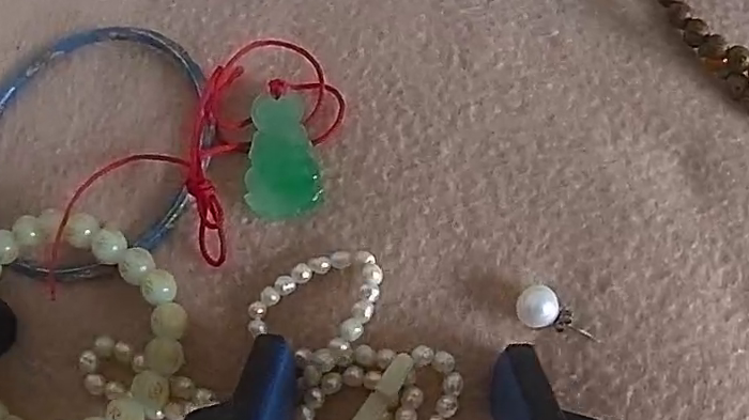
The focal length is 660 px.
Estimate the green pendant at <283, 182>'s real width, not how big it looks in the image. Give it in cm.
1.5cm
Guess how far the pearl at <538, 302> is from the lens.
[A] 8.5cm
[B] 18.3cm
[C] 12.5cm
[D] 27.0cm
C
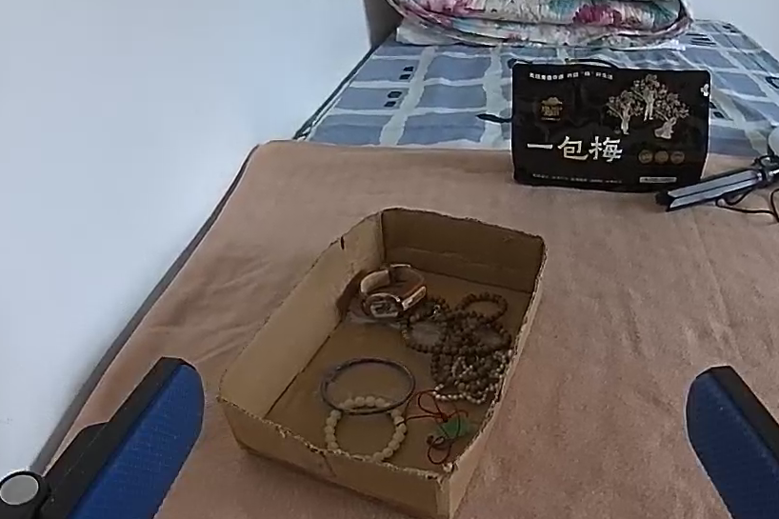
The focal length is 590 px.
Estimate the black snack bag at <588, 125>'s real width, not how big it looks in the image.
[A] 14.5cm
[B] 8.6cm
A
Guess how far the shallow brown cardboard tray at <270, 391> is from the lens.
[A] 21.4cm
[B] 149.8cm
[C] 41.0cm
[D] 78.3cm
C
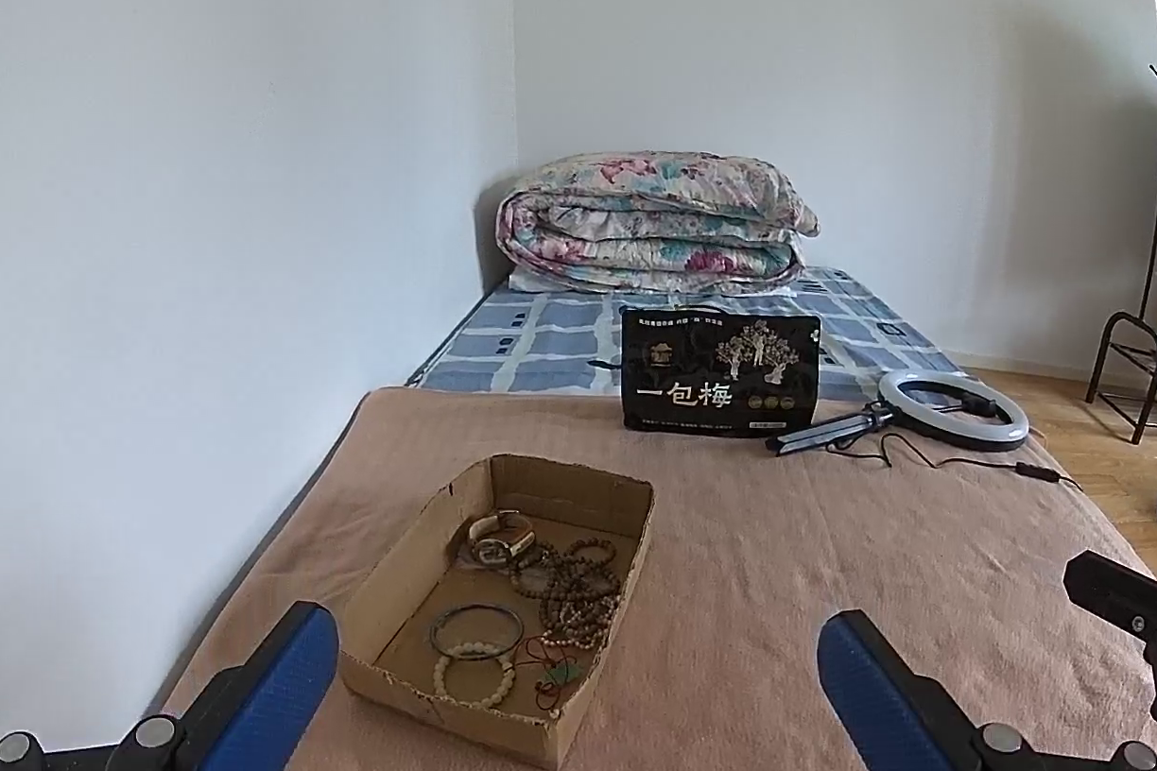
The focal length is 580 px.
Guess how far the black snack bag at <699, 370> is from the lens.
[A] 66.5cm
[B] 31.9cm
A
